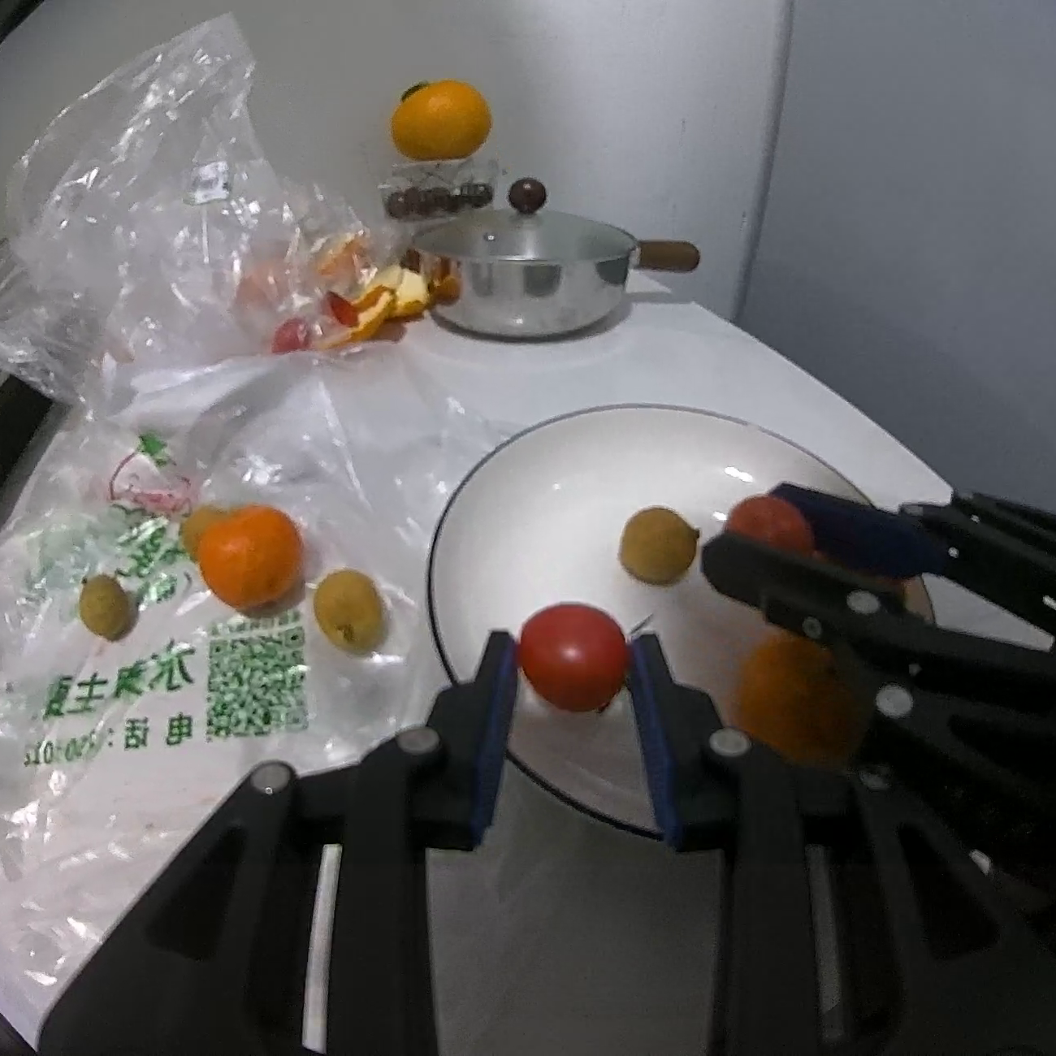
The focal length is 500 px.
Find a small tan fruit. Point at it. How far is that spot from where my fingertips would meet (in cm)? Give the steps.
Where the fingertips would meet: pixel (568, 654), depth ≈ 13.1 cm
Small tan fruit: pixel (657, 543), depth ≈ 16.1 cm
Ahead = object depth − fingertip depth = 16.1 − 13.1 = 3.0 cm
Right of the fingertips ≈ 2.9 cm
Down from the fingertips ≈ -2.9 cm
Straight-line distance = √(ahead² + right² + down²) = √(3.0² + 2.9² + (-2.9)²) = 5.1 cm
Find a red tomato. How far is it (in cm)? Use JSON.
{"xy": [572, 667], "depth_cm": 10.8}
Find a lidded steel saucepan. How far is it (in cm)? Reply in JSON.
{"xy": [530, 281], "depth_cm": 28.6}
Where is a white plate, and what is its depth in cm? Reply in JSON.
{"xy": [542, 480], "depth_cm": 19.0}
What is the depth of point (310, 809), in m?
0.061
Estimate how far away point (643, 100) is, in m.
0.476
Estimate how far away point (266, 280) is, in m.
0.236
